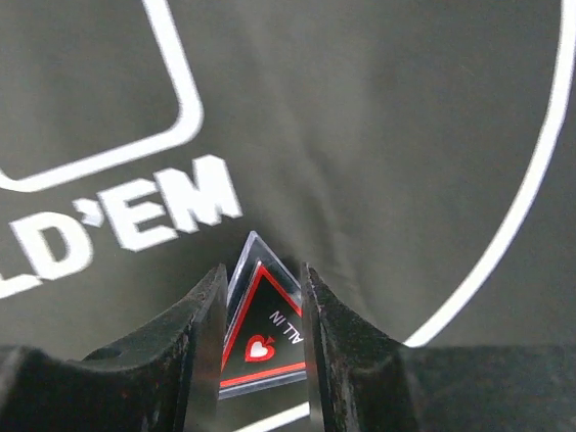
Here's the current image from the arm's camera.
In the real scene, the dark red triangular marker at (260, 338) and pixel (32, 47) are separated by 127 millimetres, point to point.
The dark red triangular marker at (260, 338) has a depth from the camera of 158 millimetres.
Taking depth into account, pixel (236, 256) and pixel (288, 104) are 59 millimetres apart.
